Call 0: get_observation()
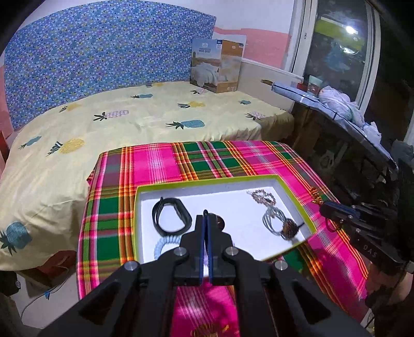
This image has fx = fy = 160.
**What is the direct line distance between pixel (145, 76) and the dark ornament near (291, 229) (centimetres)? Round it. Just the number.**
146

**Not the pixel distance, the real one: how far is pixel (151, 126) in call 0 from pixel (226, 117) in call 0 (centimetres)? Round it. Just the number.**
41

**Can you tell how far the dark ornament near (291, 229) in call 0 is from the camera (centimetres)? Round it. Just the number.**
23

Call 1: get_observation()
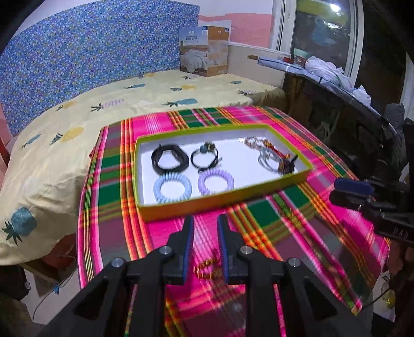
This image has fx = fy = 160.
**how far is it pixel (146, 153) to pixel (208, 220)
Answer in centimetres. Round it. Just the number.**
17

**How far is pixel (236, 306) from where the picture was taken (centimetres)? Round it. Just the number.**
12

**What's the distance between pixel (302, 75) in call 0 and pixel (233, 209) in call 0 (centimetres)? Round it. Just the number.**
147

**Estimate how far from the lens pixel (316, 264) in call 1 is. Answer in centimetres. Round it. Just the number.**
15

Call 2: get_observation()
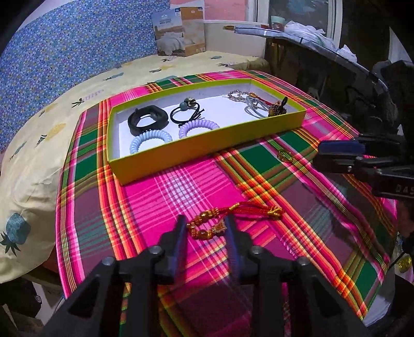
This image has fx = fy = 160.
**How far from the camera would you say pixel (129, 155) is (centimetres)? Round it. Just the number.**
13

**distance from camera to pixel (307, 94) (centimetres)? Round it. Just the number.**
34

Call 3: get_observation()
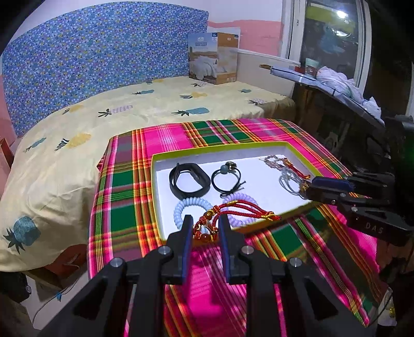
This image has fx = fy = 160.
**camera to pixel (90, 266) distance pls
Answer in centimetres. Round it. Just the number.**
13

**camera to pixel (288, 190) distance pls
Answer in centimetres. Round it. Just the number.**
25

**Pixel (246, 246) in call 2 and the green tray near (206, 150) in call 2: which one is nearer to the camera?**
pixel (246, 246) in call 2

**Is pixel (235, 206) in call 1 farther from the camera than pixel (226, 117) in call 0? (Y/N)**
N

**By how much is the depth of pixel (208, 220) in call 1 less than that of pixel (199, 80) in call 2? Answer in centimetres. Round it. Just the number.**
16

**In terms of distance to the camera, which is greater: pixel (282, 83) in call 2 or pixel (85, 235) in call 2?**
pixel (282, 83) in call 2

